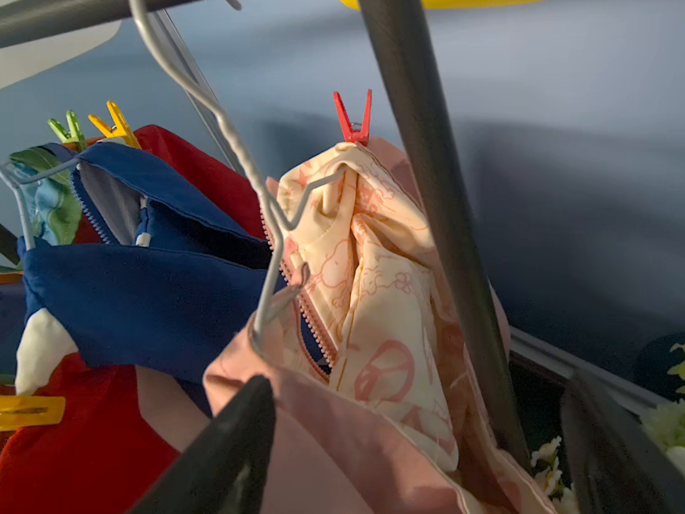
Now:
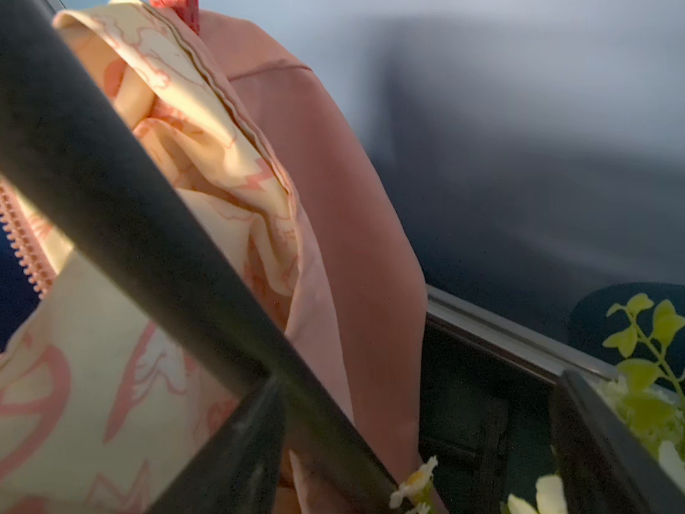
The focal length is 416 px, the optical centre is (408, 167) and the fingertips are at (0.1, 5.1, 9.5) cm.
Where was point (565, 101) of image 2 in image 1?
[628, 187]
